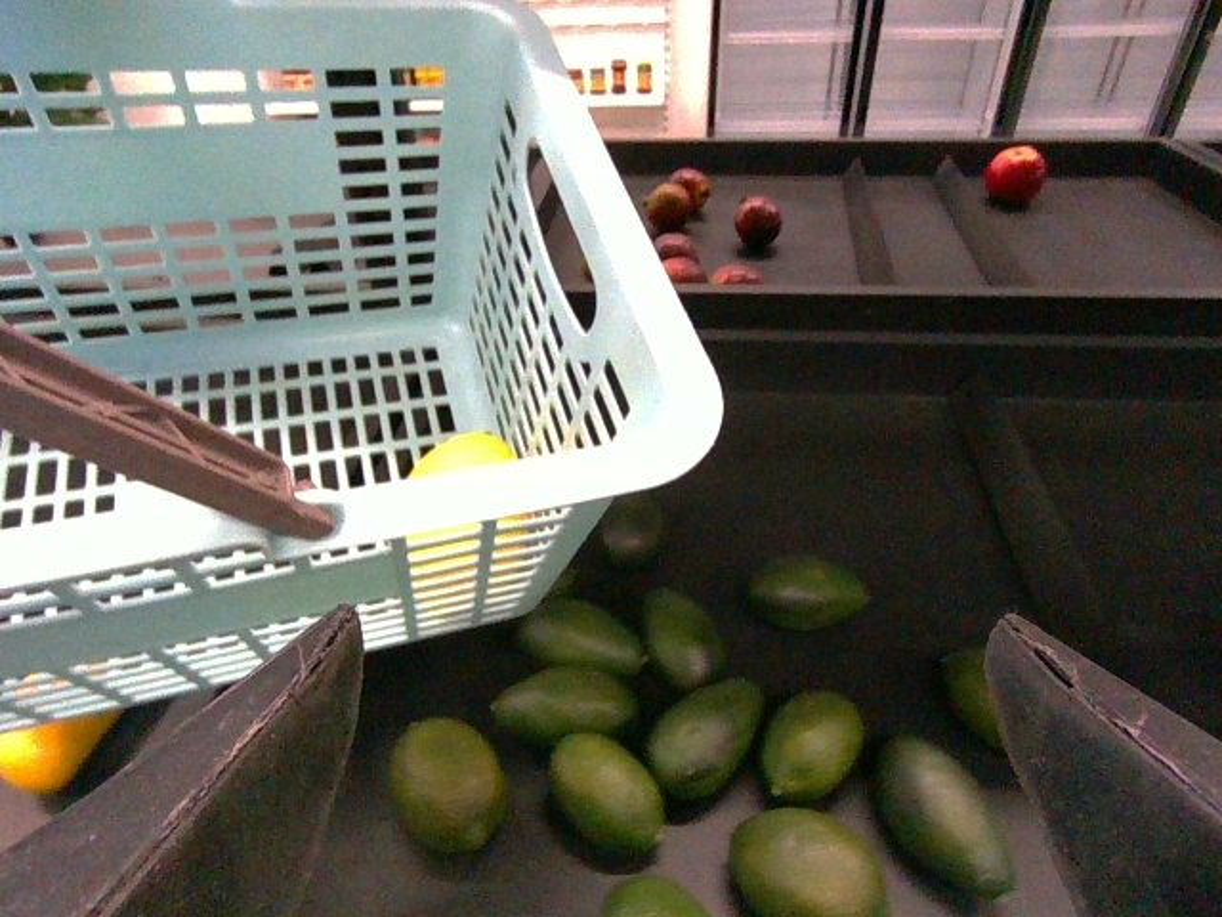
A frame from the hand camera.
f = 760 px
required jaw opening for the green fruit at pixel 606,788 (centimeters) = 4.9
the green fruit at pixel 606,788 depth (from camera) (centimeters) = 40.1
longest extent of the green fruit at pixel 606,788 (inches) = 2.9
